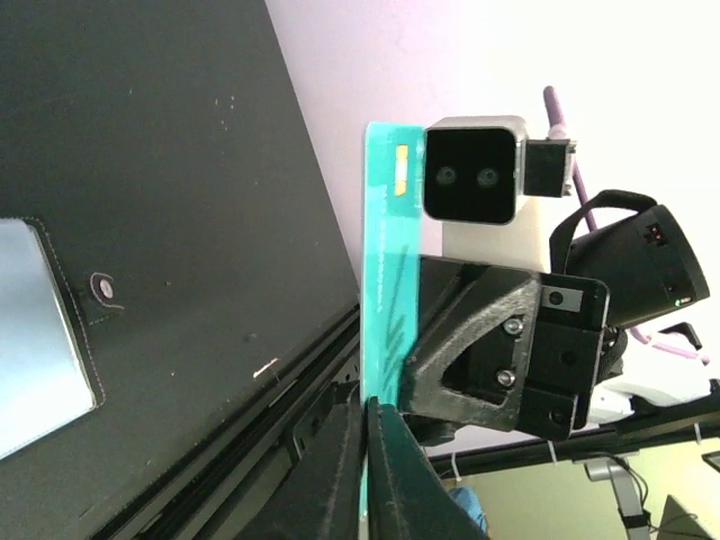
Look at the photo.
point <124, 372> vs point <404, 345> farther: point <124, 372>
point <689, 178> vs point <669, 231> farther: point <689, 178>
point <604, 59> range from camera: 62.1 centimetres
point <456, 106> camera depth: 68.5 centimetres
distance from camera to point <620, 115>: 62.7 centimetres
